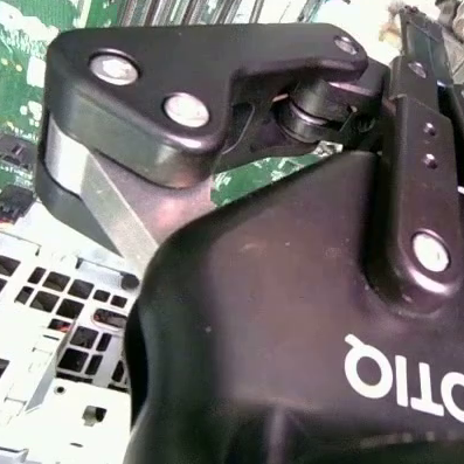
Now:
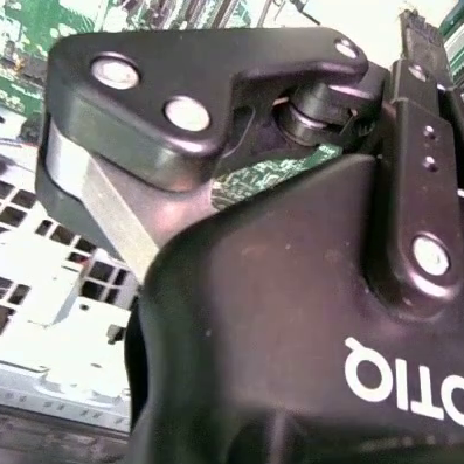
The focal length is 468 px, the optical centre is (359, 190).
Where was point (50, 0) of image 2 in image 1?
[17, 80]
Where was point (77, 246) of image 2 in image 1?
[59, 311]
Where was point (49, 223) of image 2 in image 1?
[30, 289]
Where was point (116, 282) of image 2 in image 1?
[99, 347]
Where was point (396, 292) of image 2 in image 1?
on the gripper
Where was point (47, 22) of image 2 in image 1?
[16, 100]
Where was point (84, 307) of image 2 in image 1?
[60, 390]
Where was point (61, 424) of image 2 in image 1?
out of view
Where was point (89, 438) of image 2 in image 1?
out of view
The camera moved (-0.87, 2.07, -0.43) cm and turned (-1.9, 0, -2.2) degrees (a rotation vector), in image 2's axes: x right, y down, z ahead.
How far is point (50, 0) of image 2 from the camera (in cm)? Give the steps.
Same point in image 1: (17, 80)
Lens distortion: too large to triangulate
Depth by eye ~ 17.7 cm
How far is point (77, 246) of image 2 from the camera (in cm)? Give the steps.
Same point in image 1: (59, 311)
Lens distortion: too large to triangulate
Depth by eye ~ 25.8 cm
